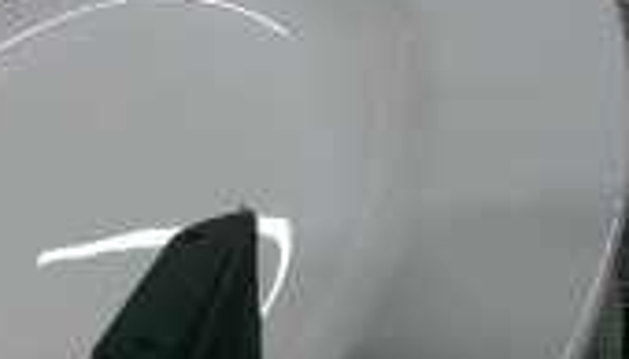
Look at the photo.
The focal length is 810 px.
Please determine how far apart the spot at (212, 231) and the plate at pixel (53, 146) are. (in cm) -> My estimate is 10.1 cm.
how far away is the plate at pixel (53, 146) from the camera in this shot
(in cm) -> It's 18.2 cm away.
Depth of the spot at (212, 231) from the viewer? (in cm) -> It's about 9.3 cm away.
How far away from the viewer does the spot at (445, 331) sit? (in cm) -> Approximately 8.8 cm.
Need the closer of the spot at (271, 38) and the spot at (368, 175) to the camera. -> The spot at (368, 175) is in front.
Work out which of the spot at (12, 334) and the spot at (519, 12) is closer to the camera. -> The spot at (519, 12), by the look of it.
distance camera the spot at (38, 24)
(in cm) -> About 19.8 cm.
